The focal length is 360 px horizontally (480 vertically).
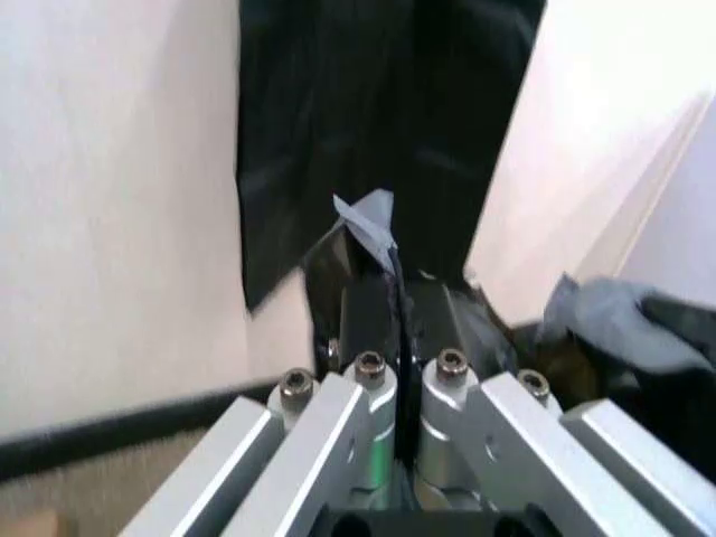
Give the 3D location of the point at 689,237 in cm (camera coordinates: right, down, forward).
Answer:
(57.0, -4.4, 61.3)

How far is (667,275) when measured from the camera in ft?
2.114

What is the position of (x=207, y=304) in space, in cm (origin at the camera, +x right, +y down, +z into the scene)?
(-18.7, 3.1, 45.1)

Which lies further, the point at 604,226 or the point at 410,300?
the point at 604,226

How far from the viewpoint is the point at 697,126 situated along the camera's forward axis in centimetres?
60.0

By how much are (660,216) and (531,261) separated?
247 mm

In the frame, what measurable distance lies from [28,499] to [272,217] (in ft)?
1.267

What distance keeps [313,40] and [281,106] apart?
0.048 m

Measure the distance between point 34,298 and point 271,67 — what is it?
311 mm

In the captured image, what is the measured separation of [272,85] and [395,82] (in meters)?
0.116

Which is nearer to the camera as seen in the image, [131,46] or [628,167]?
[131,46]

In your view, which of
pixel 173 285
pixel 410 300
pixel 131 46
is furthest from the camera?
pixel 173 285

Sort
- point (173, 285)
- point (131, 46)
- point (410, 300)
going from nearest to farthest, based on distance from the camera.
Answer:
1. point (410, 300)
2. point (131, 46)
3. point (173, 285)

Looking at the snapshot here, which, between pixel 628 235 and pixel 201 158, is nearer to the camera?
pixel 201 158

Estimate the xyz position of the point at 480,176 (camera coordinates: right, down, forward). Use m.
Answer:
(0.138, -0.080, 0.402)

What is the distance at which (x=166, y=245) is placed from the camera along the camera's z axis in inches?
15.41

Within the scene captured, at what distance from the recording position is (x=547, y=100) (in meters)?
0.489

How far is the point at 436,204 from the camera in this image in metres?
0.407

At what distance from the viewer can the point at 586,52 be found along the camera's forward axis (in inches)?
18.73

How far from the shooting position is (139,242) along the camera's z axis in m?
0.379

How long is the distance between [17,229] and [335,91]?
12.24 inches

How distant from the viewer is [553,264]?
0.671m

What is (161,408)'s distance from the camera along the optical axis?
500 millimetres
